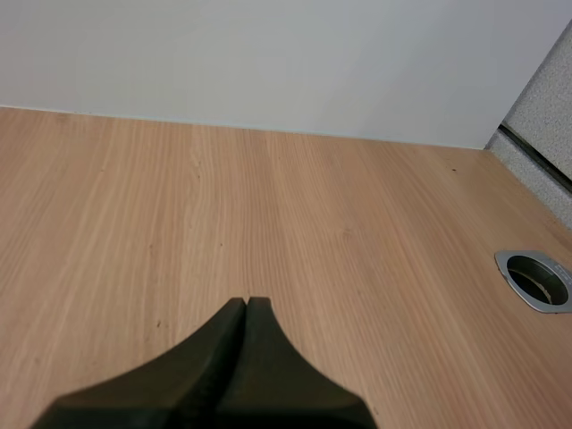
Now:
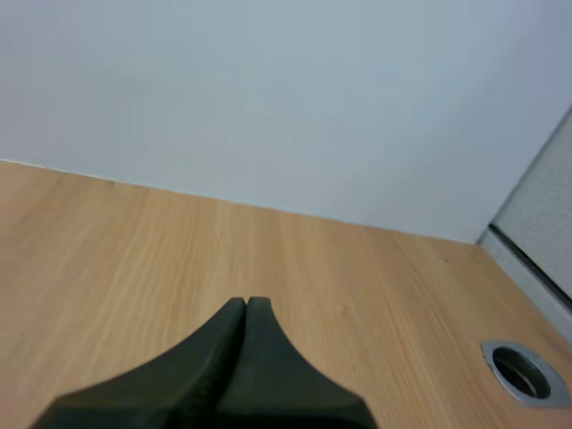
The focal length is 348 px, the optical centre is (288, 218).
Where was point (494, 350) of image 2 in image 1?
[508, 260]
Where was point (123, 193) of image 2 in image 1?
[81, 126]
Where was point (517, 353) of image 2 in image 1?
[533, 261]
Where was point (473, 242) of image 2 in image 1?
[482, 148]
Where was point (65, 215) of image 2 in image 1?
[13, 157]
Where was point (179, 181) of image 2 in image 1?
[145, 106]
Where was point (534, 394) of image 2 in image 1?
[549, 301]
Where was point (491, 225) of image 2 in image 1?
[501, 127]
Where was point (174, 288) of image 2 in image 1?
[151, 226]
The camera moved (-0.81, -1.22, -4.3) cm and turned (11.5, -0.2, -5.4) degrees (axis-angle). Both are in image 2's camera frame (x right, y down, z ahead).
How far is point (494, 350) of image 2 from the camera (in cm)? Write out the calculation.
In image 1: (508, 260)
Lens distortion: small
With the camera's turn undone = (508, 260) rotated by (-11.5, 0.2, 5.4) degrees = (513, 356)
Disparity in x = 513 − 494 = 19 px
Pixels from centre = 513 − 288 = 225 px
Depth = (focal length × move right − pixels from centre × move ahead) ÷ disparity = (348 × (-0.81) − 225 × (-4.3)) ÷ 19 = (-281.88 − (-967.5)) ÷ 19 = 685.62 ÷ 19 = 36.1 cm
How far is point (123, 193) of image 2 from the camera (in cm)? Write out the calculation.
In image 1: (81, 126)
Lens distortion: small
With the camera's turn undone = (81, 126) rotated by (-11.5, 0.2, 5.4) degrees = (96, 180)
Disparity in x = 96 − 123 = -27 px
Pixels from centre = 96 − 288 = -192 px
Depth = (focal length × move right − pixels from centre × move ahead) ÷ disparity = (348 × (-0.81) − (-192) × (-4.3)) ÷ (-27) = (-281.88 − 825.6) ÷ (-27) = -1107.48 ÷ (-27) = 41.0 cm
